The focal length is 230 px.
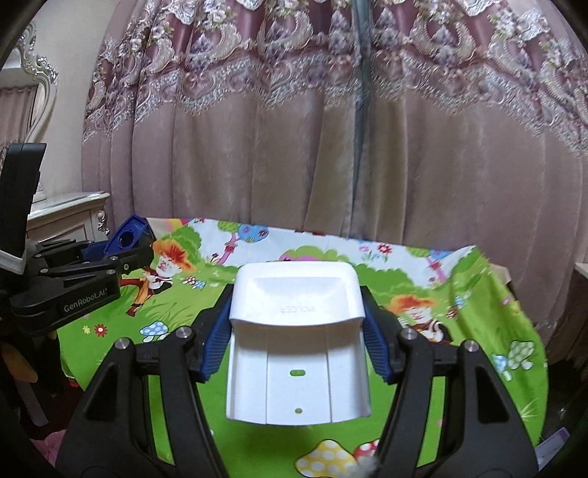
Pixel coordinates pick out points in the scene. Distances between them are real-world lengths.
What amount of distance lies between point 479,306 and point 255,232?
0.64 meters

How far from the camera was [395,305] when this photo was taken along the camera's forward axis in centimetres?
43.9

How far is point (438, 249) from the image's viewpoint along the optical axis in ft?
1.98

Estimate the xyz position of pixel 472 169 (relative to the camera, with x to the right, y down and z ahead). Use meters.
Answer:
(0.500, -0.170, 0.489)

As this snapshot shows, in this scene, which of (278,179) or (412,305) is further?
(278,179)

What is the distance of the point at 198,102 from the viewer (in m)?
0.58

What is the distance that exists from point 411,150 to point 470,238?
0.33m

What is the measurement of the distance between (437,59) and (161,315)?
92.3cm

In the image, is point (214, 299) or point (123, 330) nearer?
point (123, 330)

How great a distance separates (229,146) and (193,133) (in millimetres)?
129

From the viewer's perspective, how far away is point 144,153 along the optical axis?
2.047 ft

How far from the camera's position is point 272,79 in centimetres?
53.0

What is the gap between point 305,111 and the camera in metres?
0.58

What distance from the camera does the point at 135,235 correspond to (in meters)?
0.16

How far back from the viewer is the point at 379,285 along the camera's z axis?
51.8cm

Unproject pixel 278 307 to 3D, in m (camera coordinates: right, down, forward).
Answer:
(-0.008, 0.035, 0.096)
